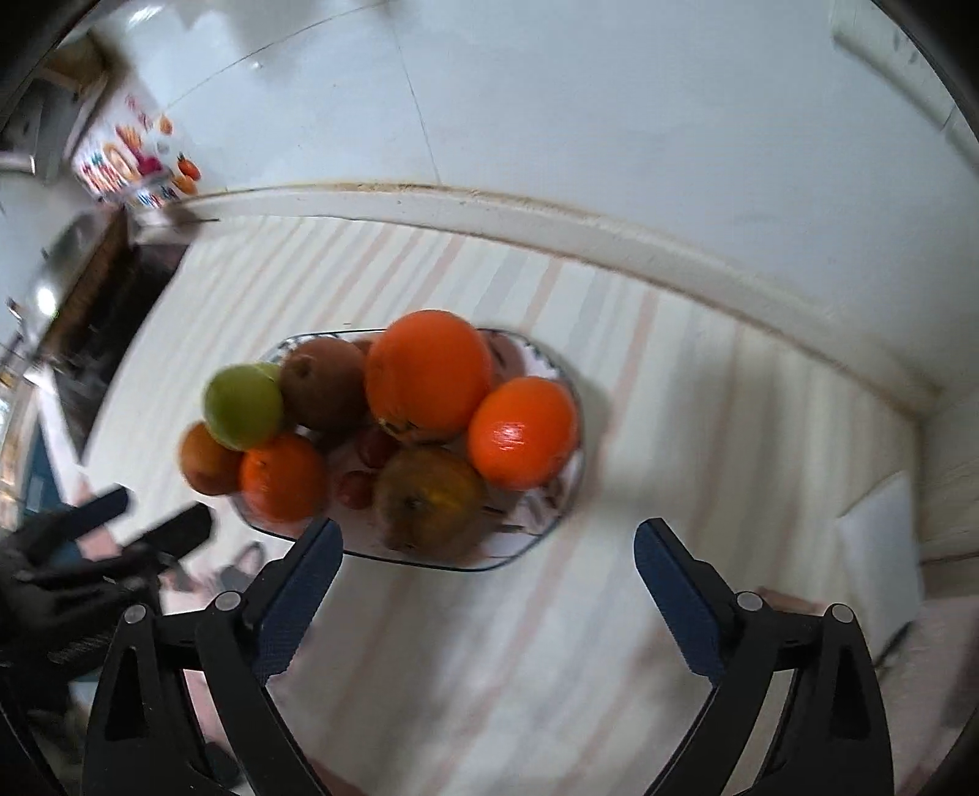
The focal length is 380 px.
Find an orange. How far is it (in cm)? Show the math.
Position in the image: (525, 427)
Opposite edges: (523, 376), (523, 490)
Apparent size = 490 - 376 = 114 px
Real size ≈ 5.9 cm
Depth = focal length * real size / apparent size = 380 * 5.9 / 114 = 19.7 cm
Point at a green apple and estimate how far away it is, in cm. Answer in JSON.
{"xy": [243, 399], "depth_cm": 18.2}
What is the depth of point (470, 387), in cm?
19.8
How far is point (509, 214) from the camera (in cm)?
28.7
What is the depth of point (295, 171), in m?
0.325
